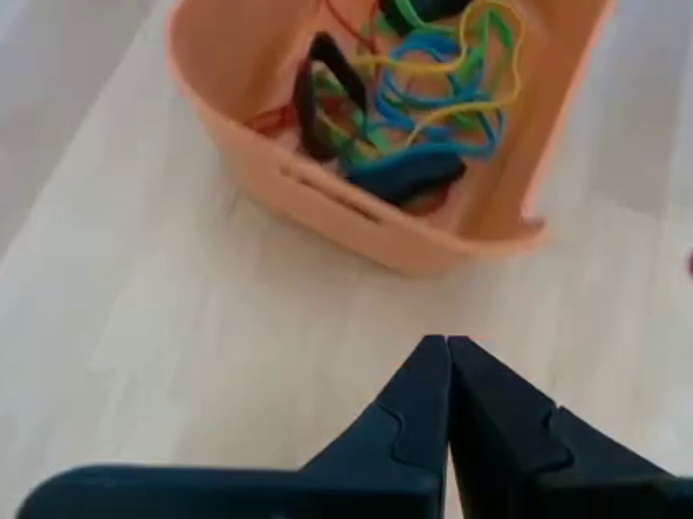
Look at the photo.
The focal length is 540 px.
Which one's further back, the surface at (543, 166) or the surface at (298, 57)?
The surface at (298, 57)

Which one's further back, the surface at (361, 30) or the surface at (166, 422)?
The surface at (361, 30)

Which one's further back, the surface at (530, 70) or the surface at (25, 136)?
The surface at (530, 70)

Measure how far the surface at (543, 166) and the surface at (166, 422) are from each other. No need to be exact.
180 mm

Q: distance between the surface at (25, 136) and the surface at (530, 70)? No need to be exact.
242 mm

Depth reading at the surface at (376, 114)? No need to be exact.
252 mm

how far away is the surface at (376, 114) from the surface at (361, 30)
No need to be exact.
52 mm

